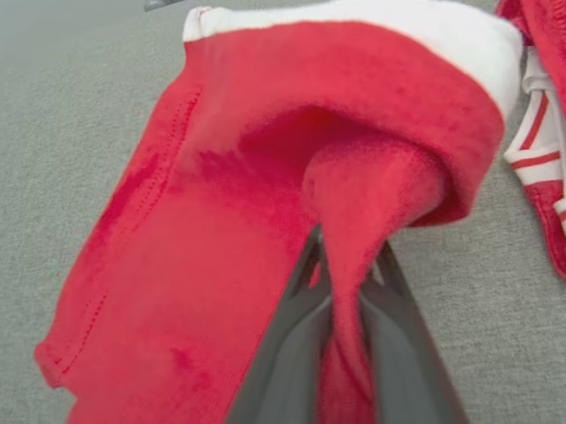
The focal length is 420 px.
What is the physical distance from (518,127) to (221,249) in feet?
0.474

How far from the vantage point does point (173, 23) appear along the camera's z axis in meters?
0.350

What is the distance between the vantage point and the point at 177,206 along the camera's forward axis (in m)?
0.158

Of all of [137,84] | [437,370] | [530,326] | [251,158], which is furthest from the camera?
[137,84]

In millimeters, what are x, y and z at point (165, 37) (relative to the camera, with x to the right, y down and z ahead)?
(-91, -138, 338)

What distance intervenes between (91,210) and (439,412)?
23.9 centimetres

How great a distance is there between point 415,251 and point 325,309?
11.0cm

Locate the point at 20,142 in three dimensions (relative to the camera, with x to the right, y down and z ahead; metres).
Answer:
(-0.188, -0.051, 0.321)

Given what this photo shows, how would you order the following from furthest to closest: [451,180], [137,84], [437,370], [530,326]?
[137,84] → [530,326] → [451,180] → [437,370]

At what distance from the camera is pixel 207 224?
0.149 metres

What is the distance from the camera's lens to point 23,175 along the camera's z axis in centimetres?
29.6

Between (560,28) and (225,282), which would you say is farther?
(560,28)

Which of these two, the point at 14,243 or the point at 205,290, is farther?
the point at 14,243

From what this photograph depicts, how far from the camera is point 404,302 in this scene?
0.246 feet

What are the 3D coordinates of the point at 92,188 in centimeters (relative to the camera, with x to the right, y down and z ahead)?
(-11.2, -1.4, 26.3)

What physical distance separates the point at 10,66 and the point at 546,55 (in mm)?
447

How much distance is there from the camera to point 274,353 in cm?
6.8

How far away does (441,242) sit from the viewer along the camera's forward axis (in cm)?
17.3

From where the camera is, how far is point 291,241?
0.446 ft

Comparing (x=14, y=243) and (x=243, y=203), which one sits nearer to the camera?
(x=243, y=203)

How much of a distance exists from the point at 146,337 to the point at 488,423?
0.397 ft

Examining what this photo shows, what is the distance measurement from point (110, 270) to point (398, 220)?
12.2 cm

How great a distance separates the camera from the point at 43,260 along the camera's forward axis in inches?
9.77
